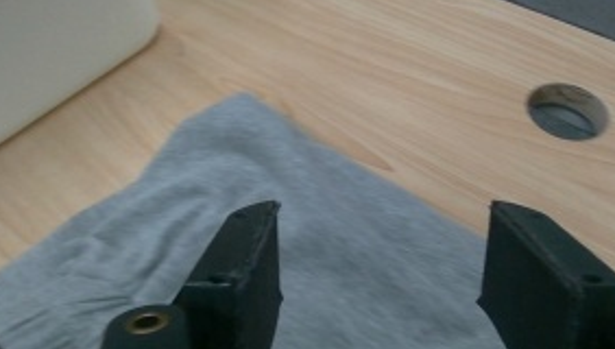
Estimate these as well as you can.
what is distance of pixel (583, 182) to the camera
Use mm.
The camera is 251 millimetres from pixel (583, 182).
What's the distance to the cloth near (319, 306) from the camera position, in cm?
Approximately 20.1 centimetres.
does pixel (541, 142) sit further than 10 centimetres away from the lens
yes
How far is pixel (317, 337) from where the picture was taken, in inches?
Maybe 7.7 inches.
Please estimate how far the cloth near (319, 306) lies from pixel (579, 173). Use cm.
Roughly 16.7 centimetres in a straight line.
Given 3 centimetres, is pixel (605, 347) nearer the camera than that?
no
